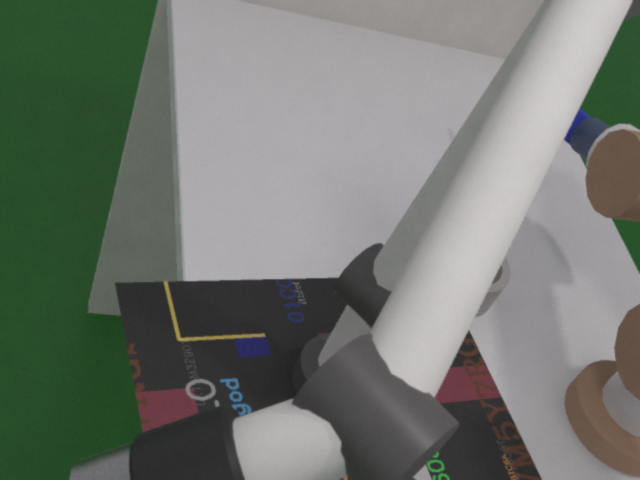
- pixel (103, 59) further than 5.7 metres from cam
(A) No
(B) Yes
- (A)
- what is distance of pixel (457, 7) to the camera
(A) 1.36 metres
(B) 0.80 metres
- (A)
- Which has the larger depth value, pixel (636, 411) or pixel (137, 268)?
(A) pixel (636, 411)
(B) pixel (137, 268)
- (B)
